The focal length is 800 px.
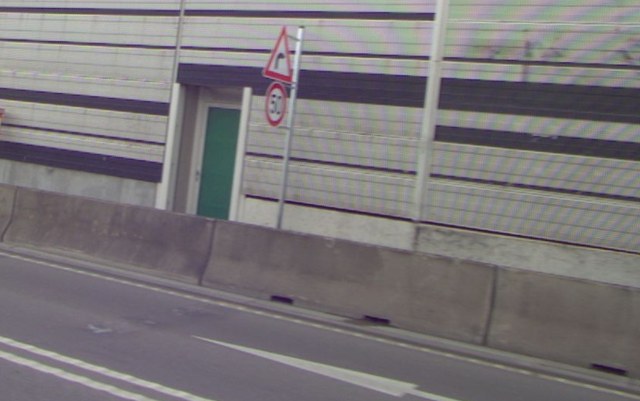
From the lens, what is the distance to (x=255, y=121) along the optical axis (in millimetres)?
11595

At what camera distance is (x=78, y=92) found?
12.8 metres

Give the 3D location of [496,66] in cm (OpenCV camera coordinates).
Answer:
(214, -161, 1041)

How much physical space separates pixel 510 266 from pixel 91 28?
7386 millimetres

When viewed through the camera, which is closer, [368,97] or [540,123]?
[540,123]

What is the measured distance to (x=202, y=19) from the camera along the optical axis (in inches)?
470

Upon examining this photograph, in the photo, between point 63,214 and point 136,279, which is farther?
point 63,214

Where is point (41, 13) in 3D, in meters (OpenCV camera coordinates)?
(-4.79, -3.10, 13.13)

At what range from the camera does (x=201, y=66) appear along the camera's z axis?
11.9 metres

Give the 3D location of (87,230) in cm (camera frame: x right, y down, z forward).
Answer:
(-333, 42, 1113)

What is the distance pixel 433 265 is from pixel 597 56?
123 inches

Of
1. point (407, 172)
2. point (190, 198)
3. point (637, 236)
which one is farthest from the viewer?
point (190, 198)

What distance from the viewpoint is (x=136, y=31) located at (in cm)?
1238

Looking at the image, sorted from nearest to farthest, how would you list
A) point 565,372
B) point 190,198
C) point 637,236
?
point 565,372 → point 637,236 → point 190,198

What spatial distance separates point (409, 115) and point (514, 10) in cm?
177

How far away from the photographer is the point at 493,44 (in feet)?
34.2

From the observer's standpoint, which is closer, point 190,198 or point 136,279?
point 136,279

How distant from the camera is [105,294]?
28.0 feet

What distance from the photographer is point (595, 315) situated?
343 inches

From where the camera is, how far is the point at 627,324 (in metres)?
8.61

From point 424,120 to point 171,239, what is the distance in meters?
3.65

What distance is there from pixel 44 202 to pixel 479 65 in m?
6.36

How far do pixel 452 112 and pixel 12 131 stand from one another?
758 cm
